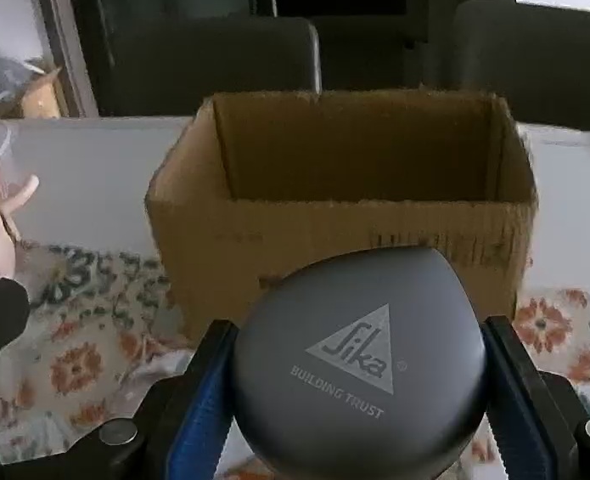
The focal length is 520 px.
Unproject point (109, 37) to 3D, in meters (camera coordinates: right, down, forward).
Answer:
(-0.699, -0.718, 1.734)

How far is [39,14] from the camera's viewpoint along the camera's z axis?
5.265ft

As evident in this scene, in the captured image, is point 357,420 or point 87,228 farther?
point 87,228

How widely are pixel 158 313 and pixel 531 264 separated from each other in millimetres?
332

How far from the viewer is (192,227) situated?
30.7 centimetres

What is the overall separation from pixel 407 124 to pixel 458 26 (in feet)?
1.636

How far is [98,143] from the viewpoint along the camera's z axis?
2.349ft

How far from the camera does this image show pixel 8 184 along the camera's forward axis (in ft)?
2.029

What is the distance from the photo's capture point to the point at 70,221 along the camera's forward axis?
0.569 metres

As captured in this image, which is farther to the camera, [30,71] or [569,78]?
[30,71]

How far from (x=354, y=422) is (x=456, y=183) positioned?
33.5 centimetres

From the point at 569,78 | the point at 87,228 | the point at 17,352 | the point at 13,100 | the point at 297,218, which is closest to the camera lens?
the point at 297,218

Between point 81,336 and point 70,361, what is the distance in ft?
0.092

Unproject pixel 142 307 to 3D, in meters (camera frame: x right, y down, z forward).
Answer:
(-0.137, 0.061, 0.453)

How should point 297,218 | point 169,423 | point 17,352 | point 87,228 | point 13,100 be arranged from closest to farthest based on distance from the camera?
point 169,423, point 297,218, point 17,352, point 87,228, point 13,100

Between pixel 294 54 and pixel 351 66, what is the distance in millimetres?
1571

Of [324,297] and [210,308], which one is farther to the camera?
[210,308]

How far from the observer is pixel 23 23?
164.0 centimetres

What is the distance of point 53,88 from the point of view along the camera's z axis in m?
1.755

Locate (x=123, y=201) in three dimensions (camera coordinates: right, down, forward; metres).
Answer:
(-0.201, -0.041, 0.588)

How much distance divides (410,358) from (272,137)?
1.051ft

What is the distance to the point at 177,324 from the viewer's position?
433mm

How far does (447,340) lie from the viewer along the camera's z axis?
98mm
